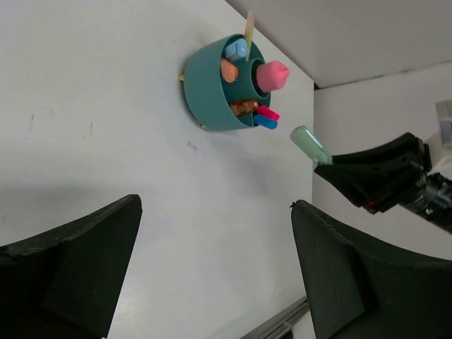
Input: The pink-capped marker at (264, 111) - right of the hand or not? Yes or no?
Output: Yes.
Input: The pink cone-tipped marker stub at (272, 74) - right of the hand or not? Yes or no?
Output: Yes.
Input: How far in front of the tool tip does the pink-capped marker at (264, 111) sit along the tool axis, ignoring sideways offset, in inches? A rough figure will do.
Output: 12 in.
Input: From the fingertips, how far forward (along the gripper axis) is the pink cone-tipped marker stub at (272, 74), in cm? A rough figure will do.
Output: 28 cm.
